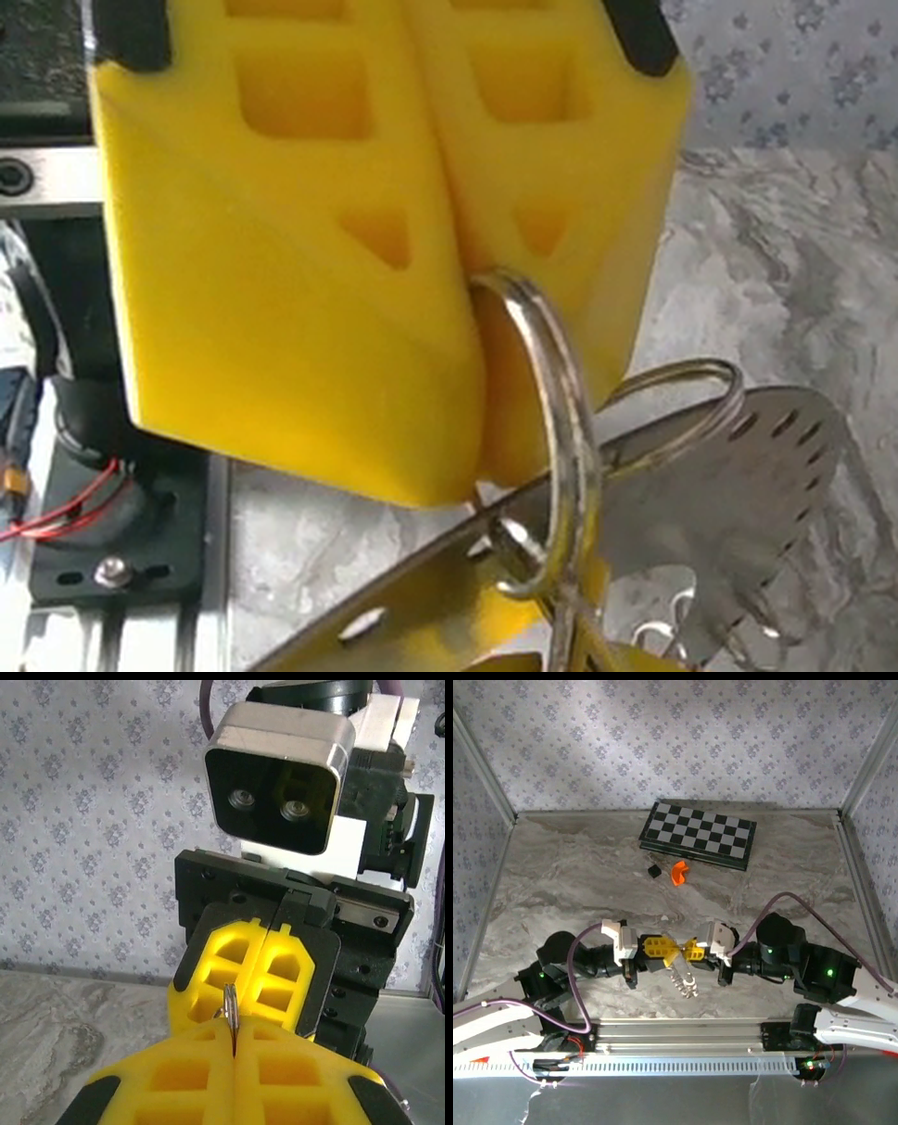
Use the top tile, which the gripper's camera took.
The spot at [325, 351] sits 2.9 inches from the camera.
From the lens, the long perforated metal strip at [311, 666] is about 3.2 inches away.
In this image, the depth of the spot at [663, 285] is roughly 24.5 inches.
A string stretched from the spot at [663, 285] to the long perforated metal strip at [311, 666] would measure 22.2 inches.
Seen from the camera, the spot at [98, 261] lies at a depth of 15.6 inches.
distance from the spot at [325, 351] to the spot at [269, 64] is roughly 0.9 inches
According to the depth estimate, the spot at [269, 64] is 3.2 inches from the camera.
